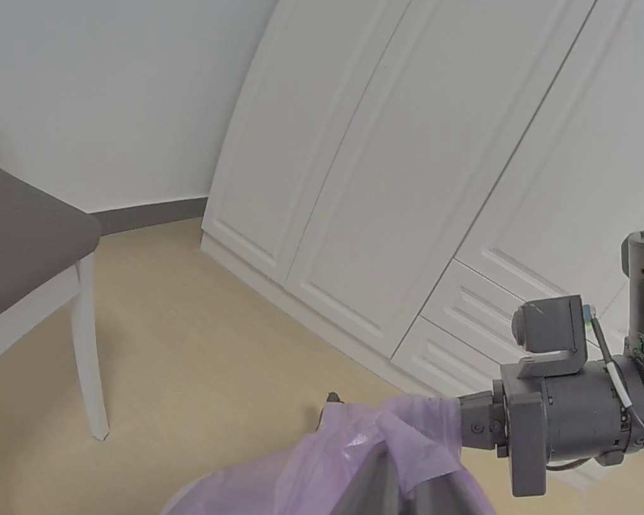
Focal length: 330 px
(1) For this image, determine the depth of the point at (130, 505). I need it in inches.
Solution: 17.7 in.
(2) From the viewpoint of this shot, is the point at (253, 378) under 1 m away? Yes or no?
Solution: Yes
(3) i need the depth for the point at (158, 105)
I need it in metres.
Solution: 0.984 m, roughly.
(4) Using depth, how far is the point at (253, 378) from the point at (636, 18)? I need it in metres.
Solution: 1.266 m or so.
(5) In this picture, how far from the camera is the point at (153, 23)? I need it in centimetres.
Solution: It's 79.8 cm away.
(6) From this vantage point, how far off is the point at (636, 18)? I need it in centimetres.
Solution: Its depth is about 41.2 cm.
